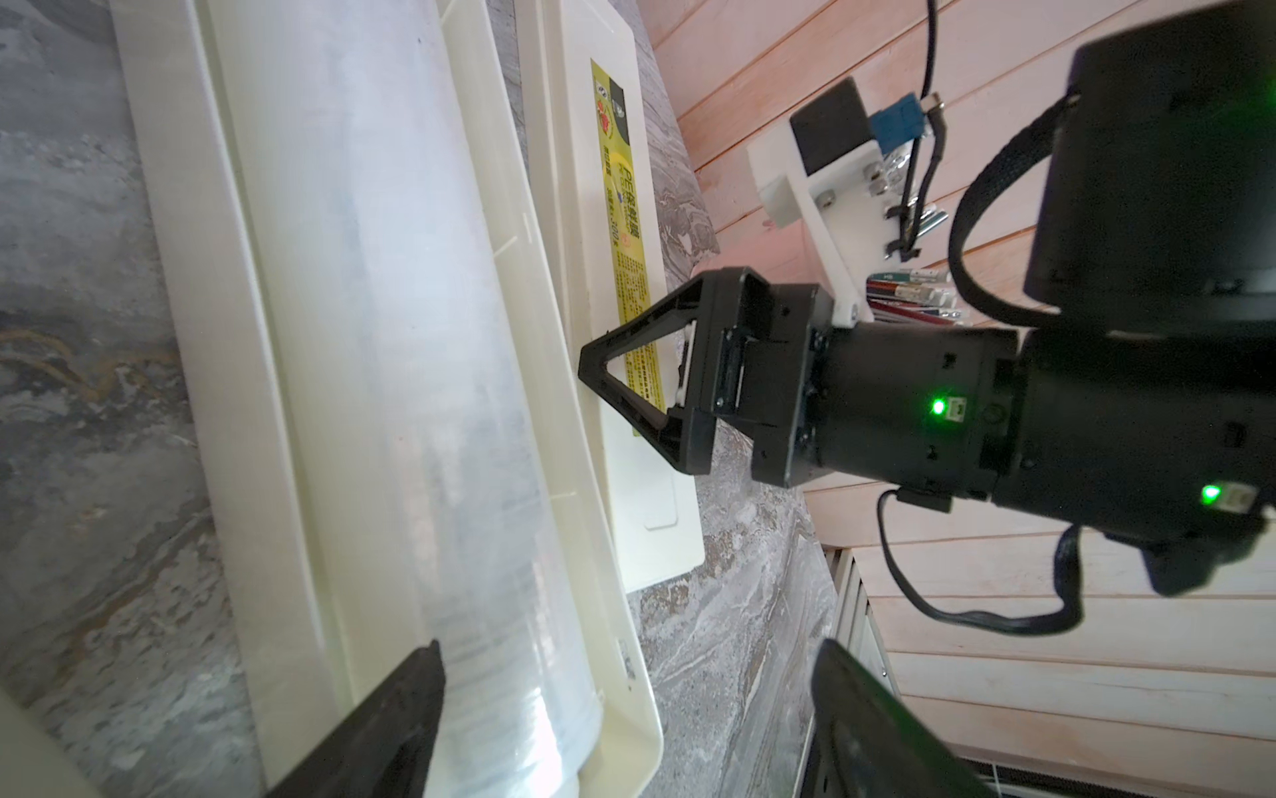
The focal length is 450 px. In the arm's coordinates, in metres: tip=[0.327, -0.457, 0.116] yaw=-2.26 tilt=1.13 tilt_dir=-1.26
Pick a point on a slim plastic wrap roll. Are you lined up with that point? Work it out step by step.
Slim plastic wrap roll: at (432, 536)
Where the gripper would land if it went straight down: (540, 654)
Offset right in the image: about -0.033 m
Offset up in the image: about 0.024 m
Image right, in the arm's axes = (cos(yaw), sin(yaw)) = (cos(-2.26), sin(-2.26)) = (-0.636, -0.772)
Image up, in the arm's axes = (-sin(yaw), cos(yaw)) = (0.772, -0.636)
Move = offset right * image right + offset up * image up = -0.033 * (-0.636, -0.772) + 0.024 * (0.772, -0.636) = (0.040, 0.010) m
New position = tip + move = (0.327, -0.457) + (0.040, 0.010) = (0.367, -0.447) m
Length of the move = sqrt(0.040^2 + 0.010^2) = 0.041 m
Lined up (within 0.02 m)? 0.041 >= 0.02, so no
